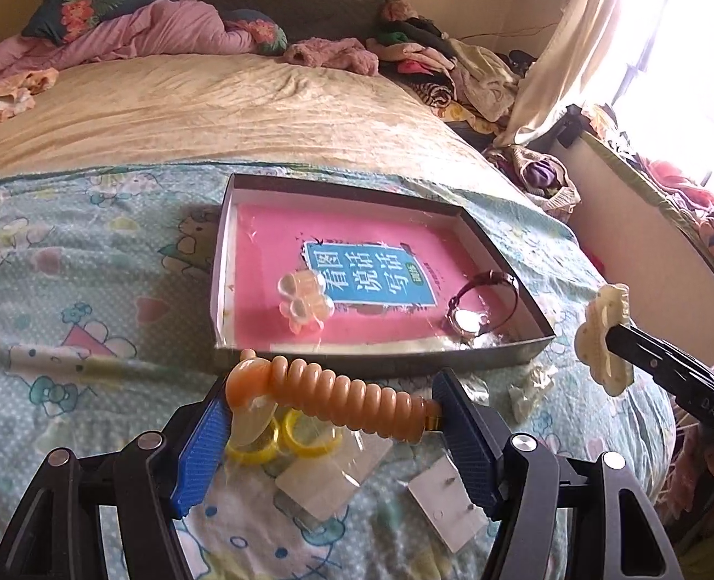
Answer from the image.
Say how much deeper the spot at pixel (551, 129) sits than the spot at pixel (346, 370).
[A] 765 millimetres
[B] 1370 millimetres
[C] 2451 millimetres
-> B
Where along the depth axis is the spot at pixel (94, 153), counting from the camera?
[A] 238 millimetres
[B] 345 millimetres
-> B
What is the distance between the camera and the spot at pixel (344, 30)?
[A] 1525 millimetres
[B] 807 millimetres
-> A
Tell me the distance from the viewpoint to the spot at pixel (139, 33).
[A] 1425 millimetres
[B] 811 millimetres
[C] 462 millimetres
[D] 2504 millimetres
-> B
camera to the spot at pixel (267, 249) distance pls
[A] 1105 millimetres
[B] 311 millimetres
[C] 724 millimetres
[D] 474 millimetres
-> B
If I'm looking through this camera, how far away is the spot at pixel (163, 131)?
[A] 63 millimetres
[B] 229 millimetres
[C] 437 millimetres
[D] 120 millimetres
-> C
